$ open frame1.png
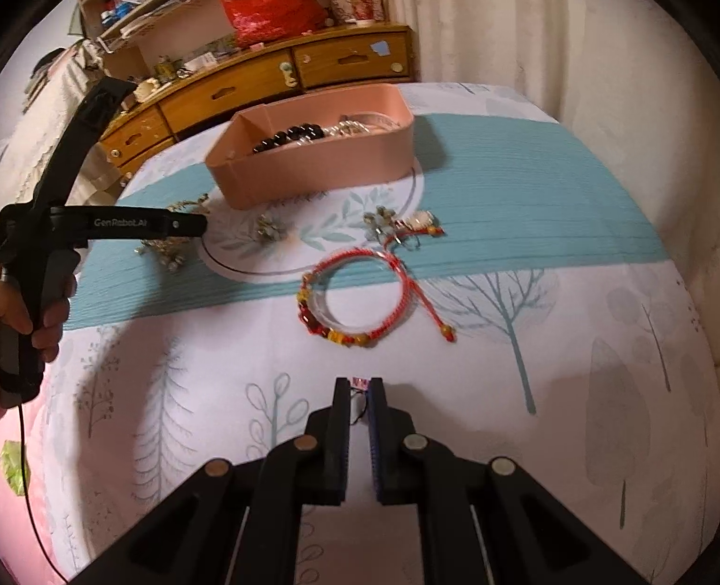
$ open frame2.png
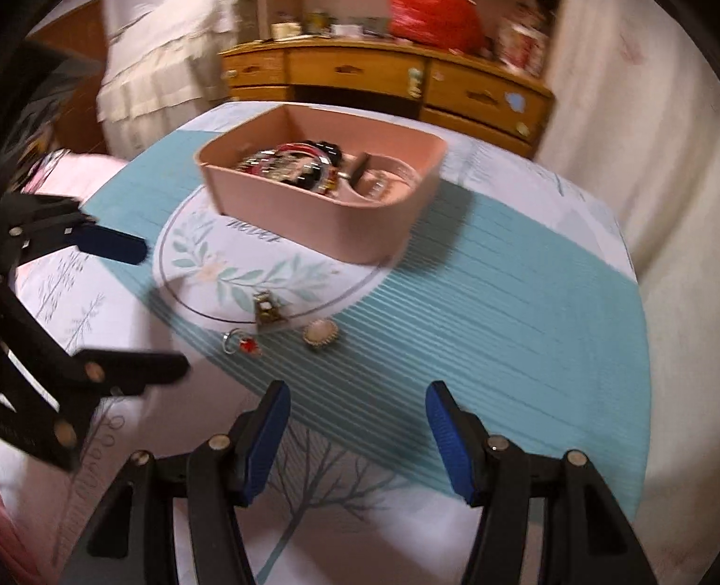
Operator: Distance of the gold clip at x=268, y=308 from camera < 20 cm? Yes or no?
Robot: Yes
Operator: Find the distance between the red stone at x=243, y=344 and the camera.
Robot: Around 14.4 cm
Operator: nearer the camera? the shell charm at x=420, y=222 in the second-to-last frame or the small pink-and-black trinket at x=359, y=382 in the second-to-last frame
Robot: The small pink-and-black trinket
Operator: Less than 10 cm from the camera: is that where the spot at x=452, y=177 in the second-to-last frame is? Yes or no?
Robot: No
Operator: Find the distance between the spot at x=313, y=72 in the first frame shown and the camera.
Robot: Around 68.0 cm
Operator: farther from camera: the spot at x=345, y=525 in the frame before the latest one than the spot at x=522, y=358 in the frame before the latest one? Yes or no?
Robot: No
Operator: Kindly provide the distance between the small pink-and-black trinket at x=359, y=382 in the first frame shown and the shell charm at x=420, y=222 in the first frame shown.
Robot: Around 10.8 cm
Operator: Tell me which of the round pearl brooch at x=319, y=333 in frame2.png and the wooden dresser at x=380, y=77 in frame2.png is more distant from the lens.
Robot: The wooden dresser
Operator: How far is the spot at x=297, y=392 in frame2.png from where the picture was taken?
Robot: Around 13.3 cm
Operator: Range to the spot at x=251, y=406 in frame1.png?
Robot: Around 13.7 cm
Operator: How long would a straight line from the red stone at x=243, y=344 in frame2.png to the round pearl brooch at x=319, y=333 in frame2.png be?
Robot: Around 4.2 cm
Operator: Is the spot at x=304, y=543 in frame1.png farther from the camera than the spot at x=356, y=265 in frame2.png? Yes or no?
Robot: No
